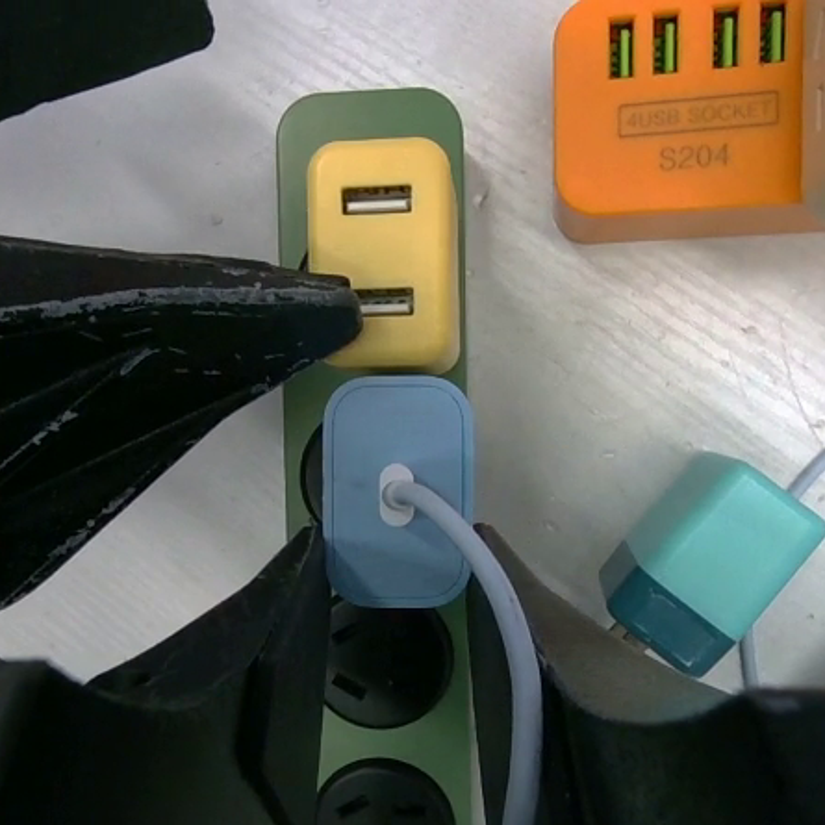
gripper advance to level with the orange USB hub = 3.1 inches
hand lateral shift for the green plastic power strip = right by 0.3 inches
lateral move to align with the orange USB hub = right by 2.4 inches
fingertips → the teal USB plug located at <722, 542> = 2.7 inches
distance from fingertips to the yellow USB plug located at <380, 193> = 2.7 inches
